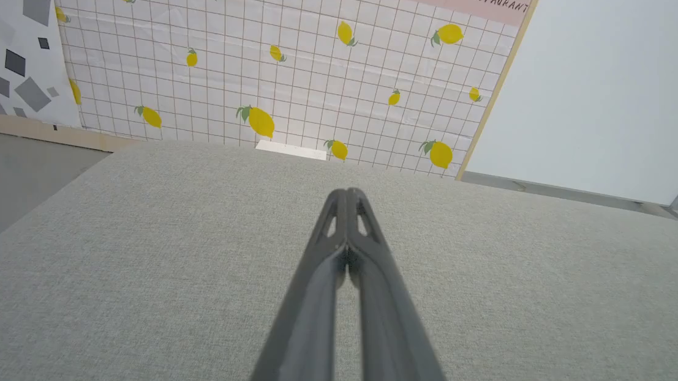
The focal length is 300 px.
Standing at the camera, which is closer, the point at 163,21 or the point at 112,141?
the point at 163,21

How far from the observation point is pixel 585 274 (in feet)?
1.094

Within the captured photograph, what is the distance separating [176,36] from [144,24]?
0.283 feet

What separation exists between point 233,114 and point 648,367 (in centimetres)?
98.3

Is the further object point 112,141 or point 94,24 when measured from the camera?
point 112,141

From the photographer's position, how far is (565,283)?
314 mm

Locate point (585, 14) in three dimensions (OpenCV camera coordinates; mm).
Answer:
(798, -571, 927)

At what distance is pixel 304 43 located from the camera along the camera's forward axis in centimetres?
81.7

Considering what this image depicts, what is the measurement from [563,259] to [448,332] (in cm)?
20.8

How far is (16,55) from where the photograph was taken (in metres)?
0.814

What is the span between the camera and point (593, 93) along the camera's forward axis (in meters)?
1.067

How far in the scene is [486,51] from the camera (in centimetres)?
83.3

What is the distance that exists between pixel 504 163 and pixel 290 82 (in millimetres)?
910

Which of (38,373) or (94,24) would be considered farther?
(94,24)

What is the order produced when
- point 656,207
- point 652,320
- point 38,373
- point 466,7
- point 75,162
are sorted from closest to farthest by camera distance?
point 38,373 → point 652,320 → point 466,7 → point 75,162 → point 656,207

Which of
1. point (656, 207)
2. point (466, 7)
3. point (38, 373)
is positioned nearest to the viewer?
point (38, 373)

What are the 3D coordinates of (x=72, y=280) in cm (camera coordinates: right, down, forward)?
(-20.5, 7.0, 22.4)

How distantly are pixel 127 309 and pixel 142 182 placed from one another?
182 mm

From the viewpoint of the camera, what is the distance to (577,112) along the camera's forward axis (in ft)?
3.625

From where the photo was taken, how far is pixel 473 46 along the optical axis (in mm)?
825

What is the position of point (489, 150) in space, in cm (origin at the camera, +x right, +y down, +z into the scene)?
(59.5, -16.1, 119.0)

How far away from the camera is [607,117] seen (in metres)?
1.116
